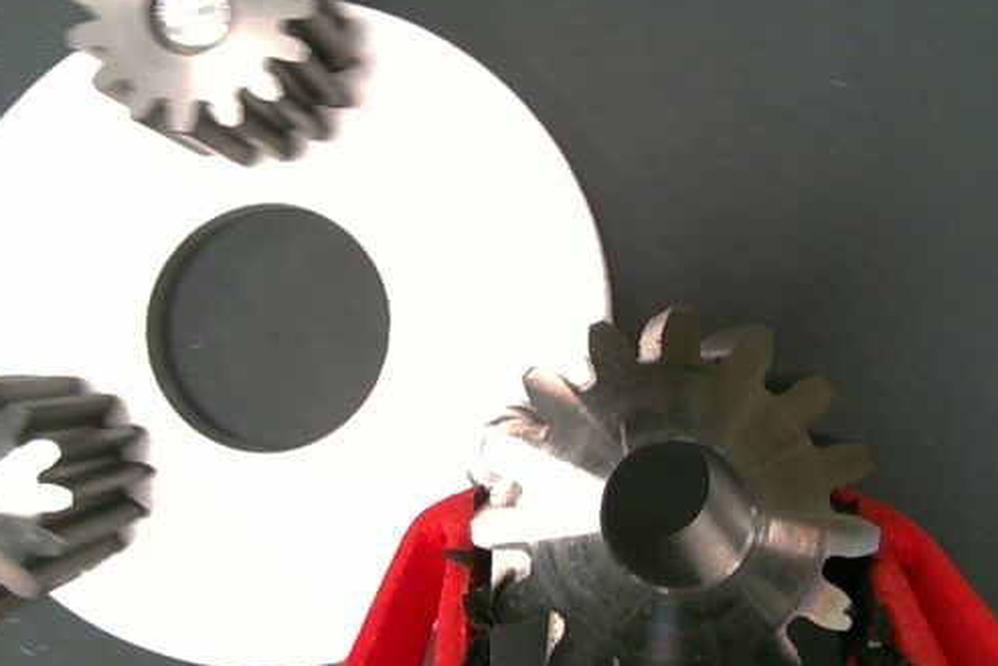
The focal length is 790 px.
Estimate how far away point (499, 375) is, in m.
0.162
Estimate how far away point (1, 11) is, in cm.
16.9
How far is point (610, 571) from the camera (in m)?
0.075
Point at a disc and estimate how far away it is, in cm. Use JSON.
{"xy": [254, 567], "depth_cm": 16.0}
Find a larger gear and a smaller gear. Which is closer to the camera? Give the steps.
Larger gear: pixel (658, 519), depth ≈ 7.6 cm
Smaller gear: pixel (29, 476), depth ≈ 13.4 cm
Comparison: 7.6 < 13.4
Closer to the camera: larger gear
